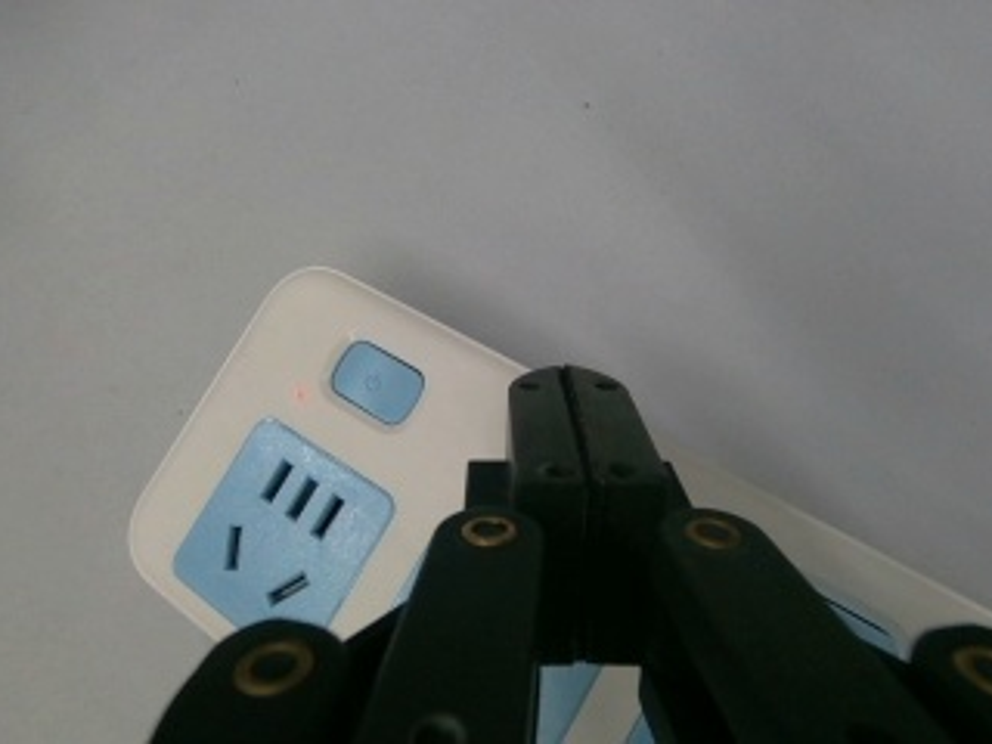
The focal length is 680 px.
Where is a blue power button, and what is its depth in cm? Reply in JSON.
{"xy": [373, 379], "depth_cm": 12.6}
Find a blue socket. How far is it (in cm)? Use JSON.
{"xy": [280, 525], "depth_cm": 12.2}
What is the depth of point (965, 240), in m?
0.132
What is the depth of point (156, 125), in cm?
19.9
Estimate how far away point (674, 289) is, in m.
0.145
